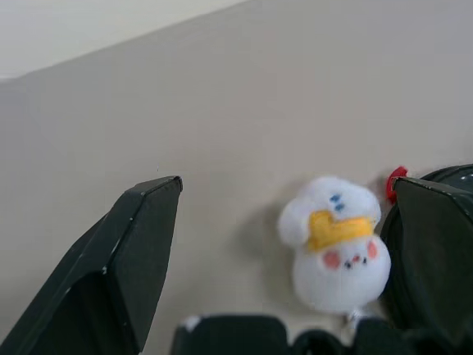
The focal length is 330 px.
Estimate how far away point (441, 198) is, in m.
0.08
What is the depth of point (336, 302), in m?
0.16
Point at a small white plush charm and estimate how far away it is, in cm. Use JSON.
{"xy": [338, 245], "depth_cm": 16.6}
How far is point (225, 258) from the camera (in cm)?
18.6
